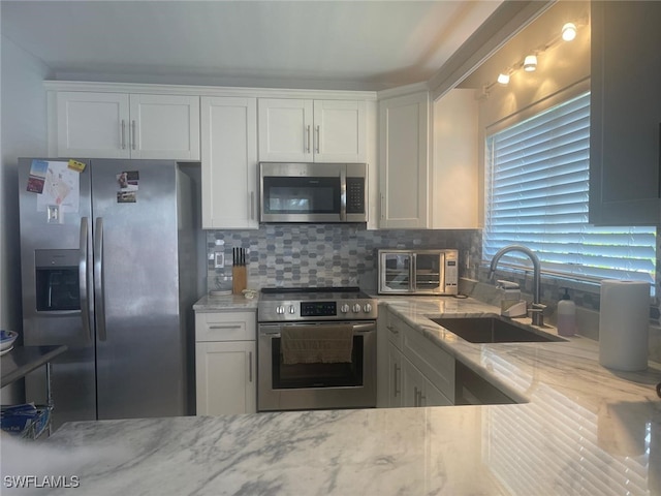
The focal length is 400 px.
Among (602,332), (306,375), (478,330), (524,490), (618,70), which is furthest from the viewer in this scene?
(306,375)

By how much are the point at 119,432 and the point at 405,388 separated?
5.40 ft

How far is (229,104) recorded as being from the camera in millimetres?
2719

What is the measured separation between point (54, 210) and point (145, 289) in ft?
2.15

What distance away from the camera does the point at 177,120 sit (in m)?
2.68

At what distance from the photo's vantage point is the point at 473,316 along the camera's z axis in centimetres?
214

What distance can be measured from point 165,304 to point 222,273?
721 mm

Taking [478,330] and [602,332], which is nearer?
[602,332]

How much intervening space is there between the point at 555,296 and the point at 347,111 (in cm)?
177

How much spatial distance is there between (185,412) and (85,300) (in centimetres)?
92

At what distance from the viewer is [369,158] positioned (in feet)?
9.37

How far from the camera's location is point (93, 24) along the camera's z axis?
2160 millimetres

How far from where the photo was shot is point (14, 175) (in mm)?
2338

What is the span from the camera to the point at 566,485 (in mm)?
651

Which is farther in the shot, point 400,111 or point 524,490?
point 400,111

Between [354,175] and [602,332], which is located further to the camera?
[354,175]

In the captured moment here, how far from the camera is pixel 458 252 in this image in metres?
2.93

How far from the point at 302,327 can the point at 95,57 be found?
219cm

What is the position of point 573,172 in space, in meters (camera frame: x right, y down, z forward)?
(1.13, -0.35, 1.85)

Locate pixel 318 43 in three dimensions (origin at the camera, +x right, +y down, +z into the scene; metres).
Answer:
(-0.07, -1.21, 2.38)

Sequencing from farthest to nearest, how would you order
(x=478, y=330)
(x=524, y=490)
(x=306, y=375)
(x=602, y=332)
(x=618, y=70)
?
(x=306, y=375)
(x=478, y=330)
(x=602, y=332)
(x=618, y=70)
(x=524, y=490)

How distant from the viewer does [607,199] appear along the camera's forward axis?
1.09m

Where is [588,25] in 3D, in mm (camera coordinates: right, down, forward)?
(1091, -943, 1695)
